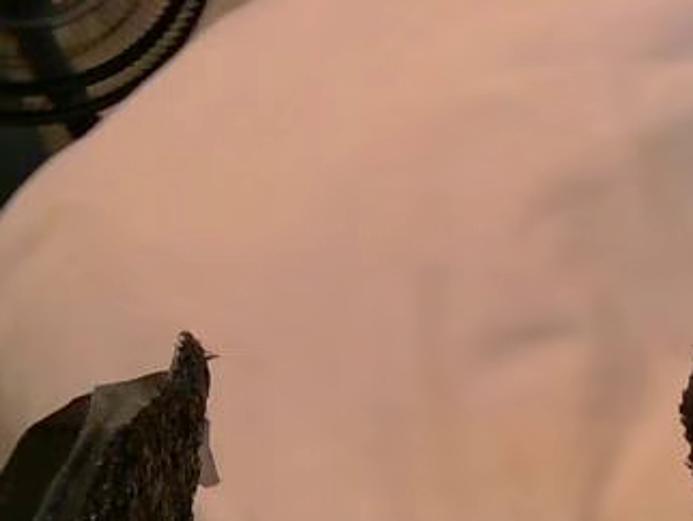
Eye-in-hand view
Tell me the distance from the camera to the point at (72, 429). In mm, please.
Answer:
82 mm
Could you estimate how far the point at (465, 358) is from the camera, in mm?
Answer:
213 mm
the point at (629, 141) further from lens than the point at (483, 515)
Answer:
yes
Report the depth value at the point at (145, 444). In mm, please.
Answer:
84 mm
